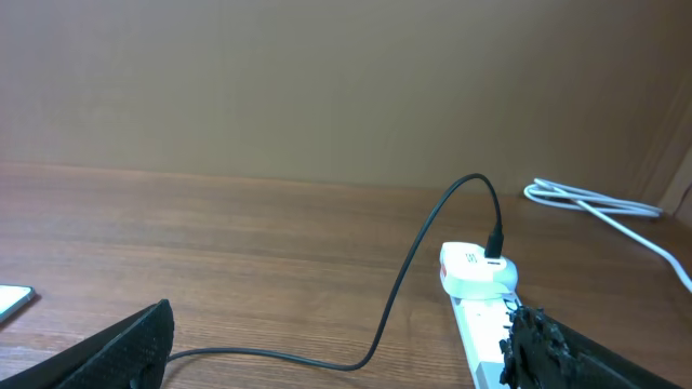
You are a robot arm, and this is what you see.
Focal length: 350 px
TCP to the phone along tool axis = 188 millimetres
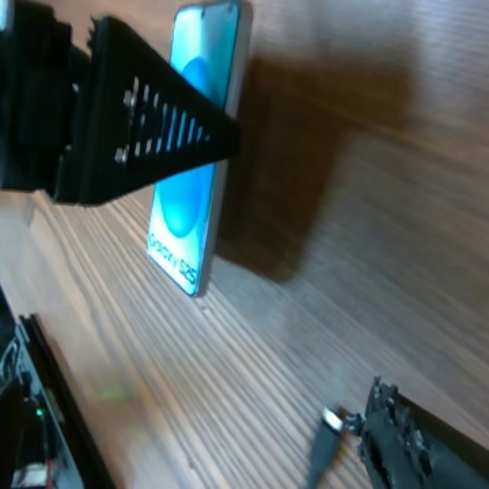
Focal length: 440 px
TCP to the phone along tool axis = 156 millimetres
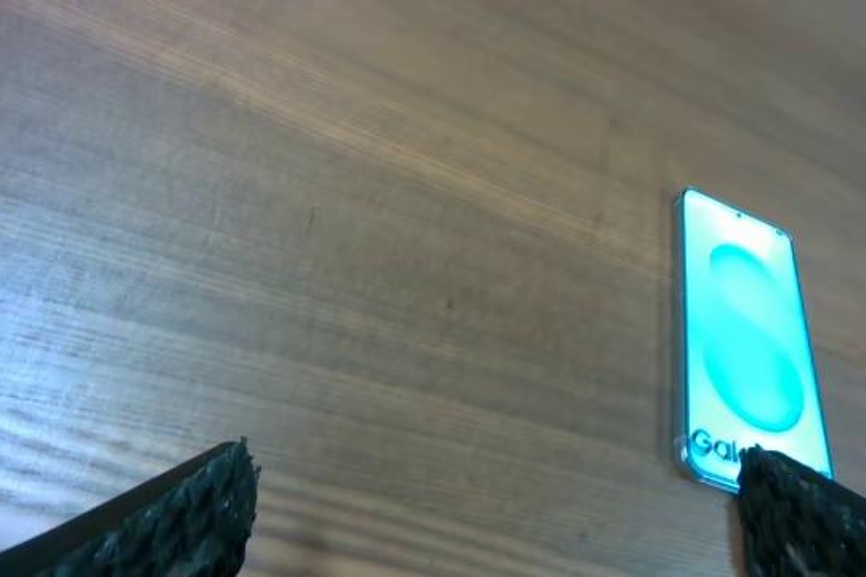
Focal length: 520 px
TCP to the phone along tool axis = 98 millimetres
